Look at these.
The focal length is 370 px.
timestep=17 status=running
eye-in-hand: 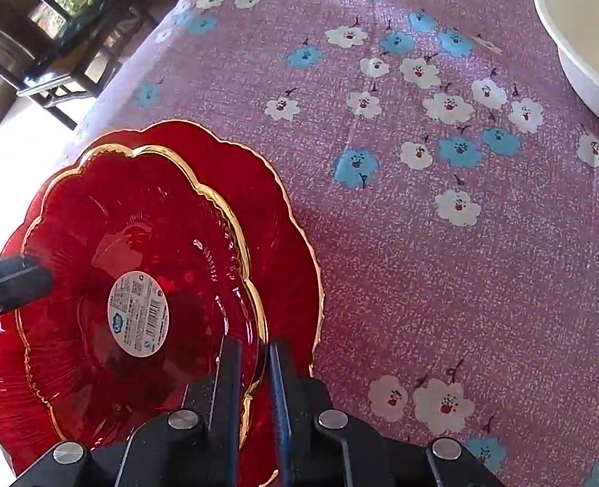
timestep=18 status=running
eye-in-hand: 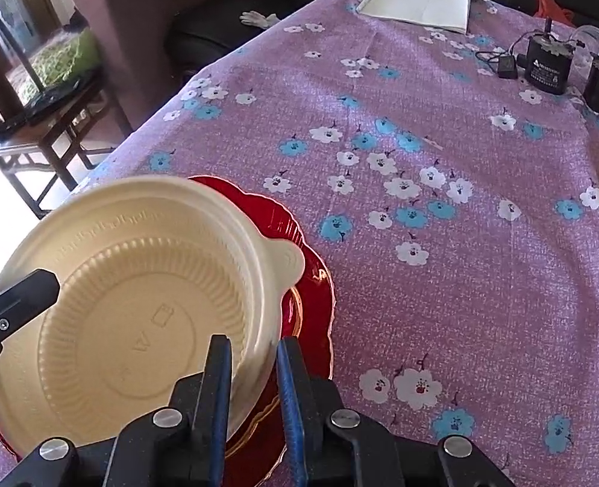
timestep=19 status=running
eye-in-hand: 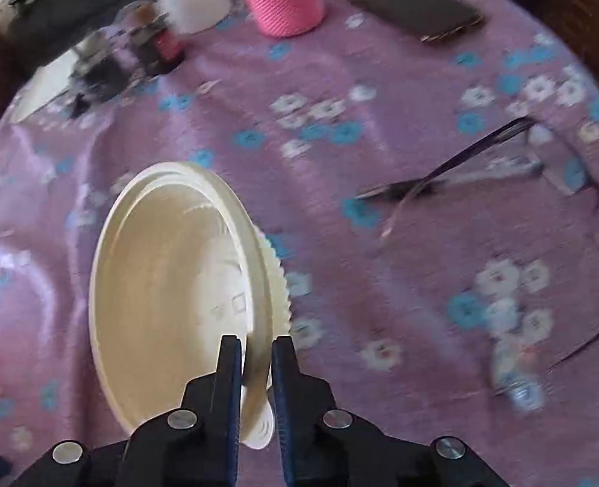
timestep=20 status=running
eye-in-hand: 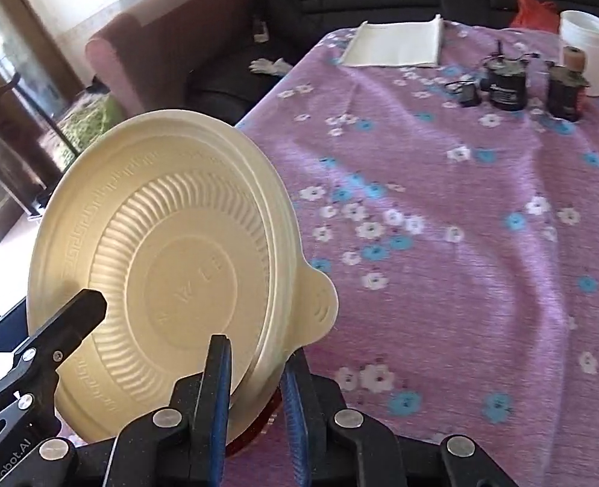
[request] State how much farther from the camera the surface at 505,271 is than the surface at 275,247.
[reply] 16.7 cm
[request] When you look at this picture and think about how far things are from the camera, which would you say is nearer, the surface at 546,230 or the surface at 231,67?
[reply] the surface at 546,230
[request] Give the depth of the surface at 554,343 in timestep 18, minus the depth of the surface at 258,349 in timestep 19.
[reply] 6.5 cm
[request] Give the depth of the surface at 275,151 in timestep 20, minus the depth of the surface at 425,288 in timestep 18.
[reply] 24.9 cm
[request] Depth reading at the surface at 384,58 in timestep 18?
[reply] 39.3 cm
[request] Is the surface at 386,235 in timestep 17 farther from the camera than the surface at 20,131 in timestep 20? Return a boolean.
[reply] false
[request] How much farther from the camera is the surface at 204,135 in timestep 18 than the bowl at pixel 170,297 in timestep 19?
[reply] 12.0 cm
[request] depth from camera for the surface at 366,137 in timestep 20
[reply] 44.5 cm
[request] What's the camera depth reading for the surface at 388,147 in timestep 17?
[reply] 18.1 cm
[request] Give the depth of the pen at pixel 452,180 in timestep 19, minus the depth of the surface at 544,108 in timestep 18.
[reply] -9.6 cm
